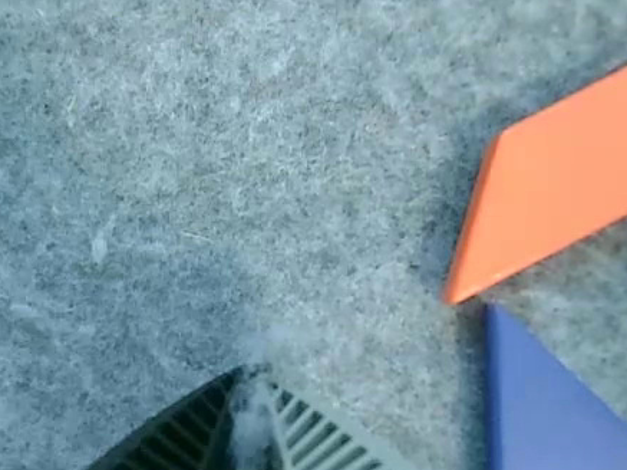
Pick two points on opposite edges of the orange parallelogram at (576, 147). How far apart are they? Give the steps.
Actual span ≈ 2.4 cm
Edge pixels: (554, 104), (614, 220)
Span in pixels = √((614 − 554)² + (220 − 104)²) = 131 px
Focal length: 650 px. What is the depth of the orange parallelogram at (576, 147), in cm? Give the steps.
Depth = focal length × actual span ÷ span in pixels = 650 × 2.4 ÷ 131 = 11.9 cm
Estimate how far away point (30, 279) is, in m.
0.137
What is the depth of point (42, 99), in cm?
13.9
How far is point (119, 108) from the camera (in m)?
0.138
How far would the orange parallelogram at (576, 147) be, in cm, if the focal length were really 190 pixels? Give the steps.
Depth = focal length × actual span ÷ span in pixels = 190 × 2.4 ÷ 131 = 3.5 cm
